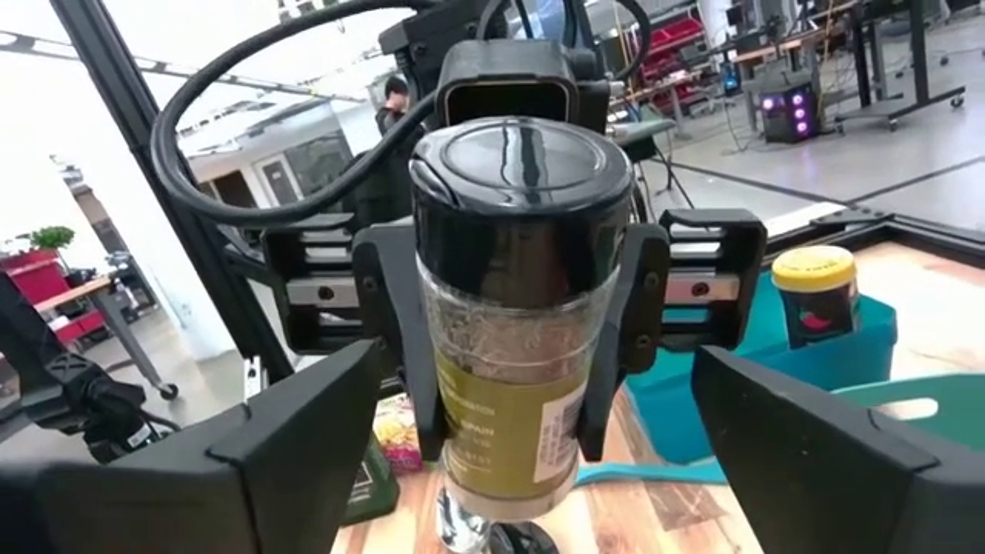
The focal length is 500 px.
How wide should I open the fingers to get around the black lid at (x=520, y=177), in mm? About 40mm
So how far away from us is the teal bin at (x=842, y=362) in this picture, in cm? About 33.5cm
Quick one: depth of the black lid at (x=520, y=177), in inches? About 3.6in
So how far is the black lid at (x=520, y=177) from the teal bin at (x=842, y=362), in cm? About 34.4cm
